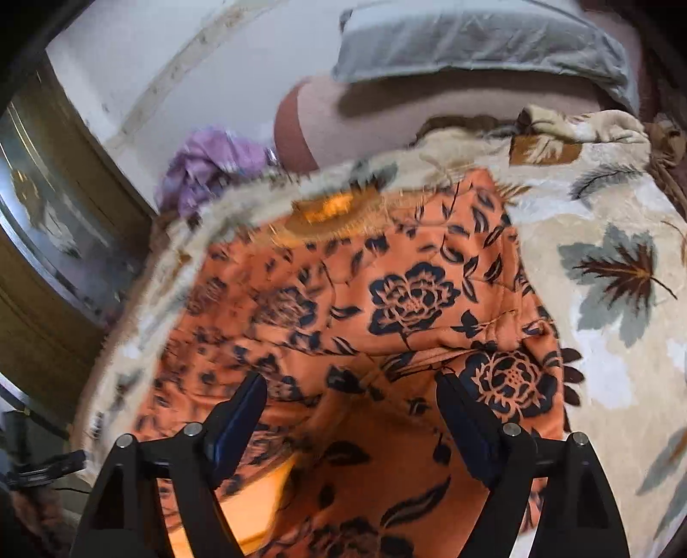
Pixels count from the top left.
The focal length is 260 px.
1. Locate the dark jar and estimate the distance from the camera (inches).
I can't spot any dark jar.
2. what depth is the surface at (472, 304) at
It's about 7.5 in away.
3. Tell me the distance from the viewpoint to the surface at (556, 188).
Looks like 9.2 in.
